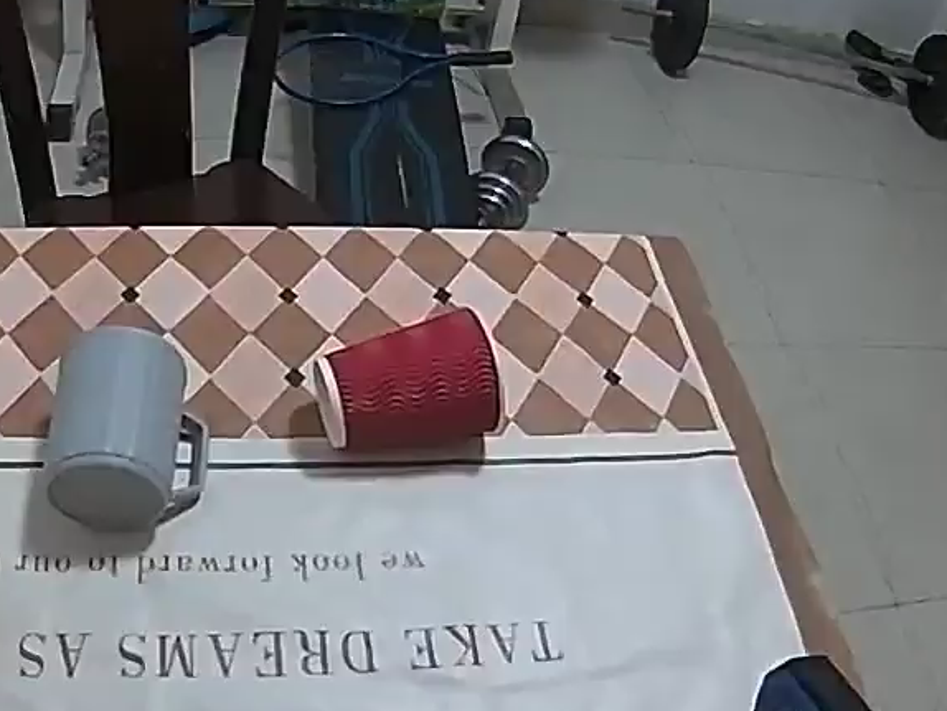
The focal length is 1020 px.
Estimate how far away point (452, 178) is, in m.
1.87
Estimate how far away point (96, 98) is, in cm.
216.9
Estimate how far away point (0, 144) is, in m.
1.66
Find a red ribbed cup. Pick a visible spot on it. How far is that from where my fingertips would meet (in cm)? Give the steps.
Where the fingertips would meet: at (334, 652), depth ≈ 12.9 cm
Red ribbed cup: at (419, 386), depth ≈ 63.6 cm
Forward = object depth − fingertip depth = 63.6 − 12.9 = 50.7 cm
Right of the fingertips ≈ 5.8 cm
Down from the fingertips ≈ -2.7 cm
Straight-line distance = √(forward² + right² + down²) = √(50.7² + 5.8² + (-2.7)²) = 51.1 cm
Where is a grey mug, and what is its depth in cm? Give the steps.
Pixel: (117, 423)
Opposite edges: (113, 531), (147, 331)
Size in pixels = √((147 − 113)² + (531 − 331)²) = 203 px
Actual size ≈ 12.3 cm
Depth = focal length × actual size / size in pixels = 1020 × 12.3 / 203 = 61.8 cm
